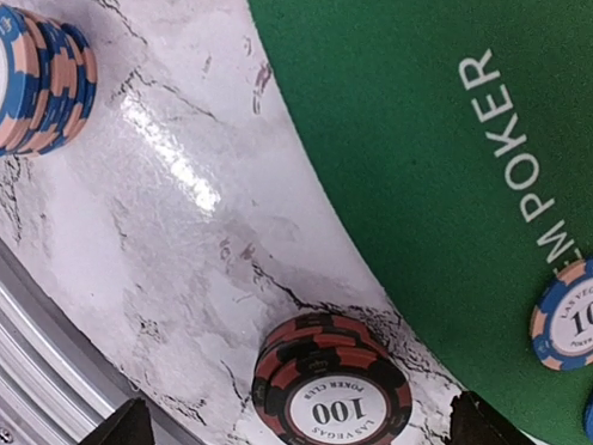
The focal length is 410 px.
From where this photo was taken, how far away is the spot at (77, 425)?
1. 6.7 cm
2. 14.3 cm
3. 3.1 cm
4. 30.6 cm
2
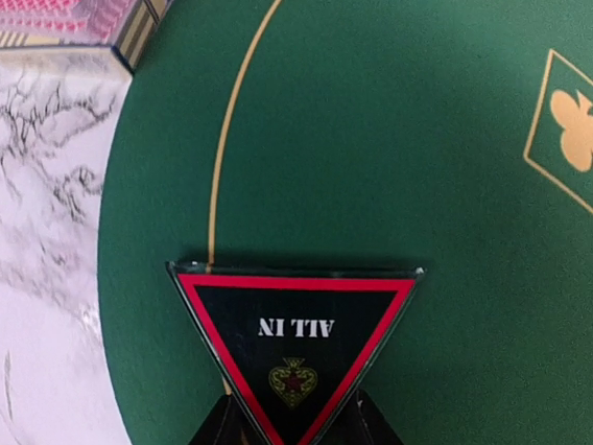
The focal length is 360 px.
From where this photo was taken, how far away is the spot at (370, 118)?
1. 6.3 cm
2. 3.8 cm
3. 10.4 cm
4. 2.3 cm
3
